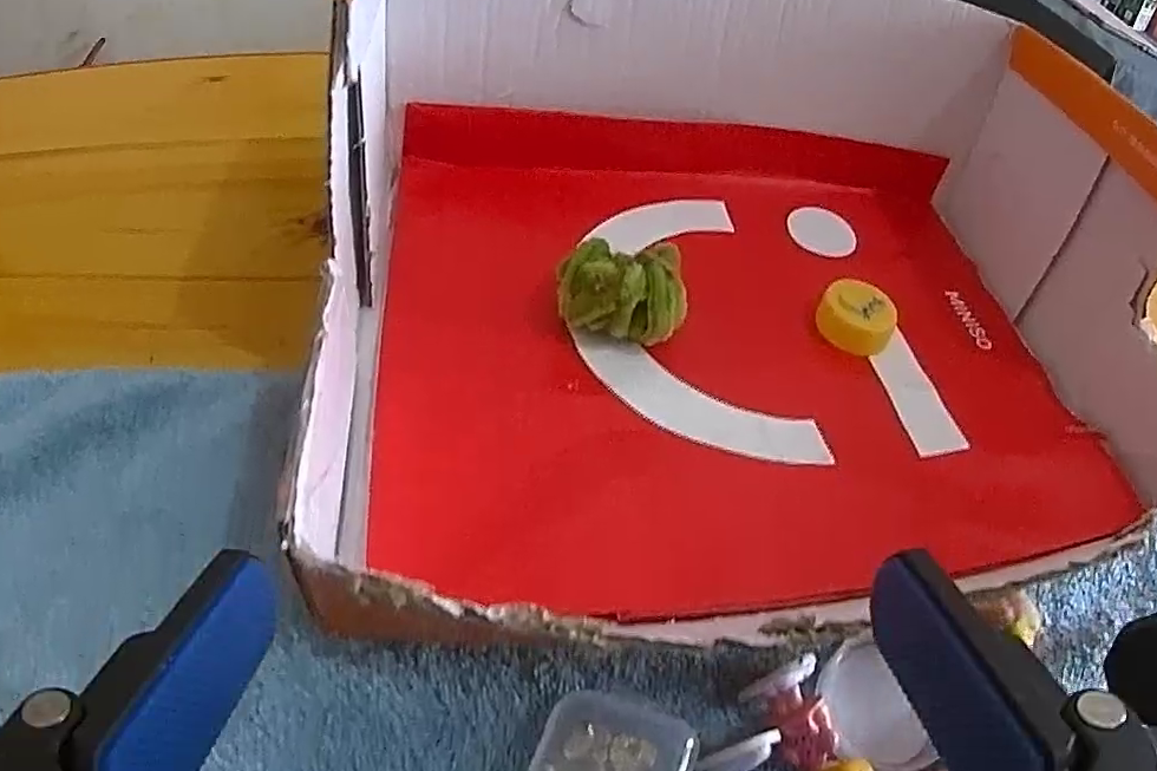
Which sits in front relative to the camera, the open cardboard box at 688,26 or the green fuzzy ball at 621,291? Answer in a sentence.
Between the open cardboard box at 688,26 and the green fuzzy ball at 621,291, the one more in the foreground is the green fuzzy ball.
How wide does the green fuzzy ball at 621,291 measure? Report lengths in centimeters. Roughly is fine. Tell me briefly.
The green fuzzy ball at 621,291 is roughly 3 cm across.
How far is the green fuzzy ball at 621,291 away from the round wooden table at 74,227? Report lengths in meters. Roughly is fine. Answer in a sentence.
Going straight from the green fuzzy ball at 621,291 to the round wooden table at 74,227 covers 0.23 m.
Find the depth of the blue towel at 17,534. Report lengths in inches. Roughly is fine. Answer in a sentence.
The estimated depth of the blue towel at 17,534 from the camera is 6 in.
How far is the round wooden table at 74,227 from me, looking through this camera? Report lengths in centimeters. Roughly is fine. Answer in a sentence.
Looking through the camera, the round wooden table at 74,227 is about 25 cm away.
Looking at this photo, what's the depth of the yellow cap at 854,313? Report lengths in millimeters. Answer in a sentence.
In camera coordinates, the yellow cap at 854,313 has a depth of 244 mm.
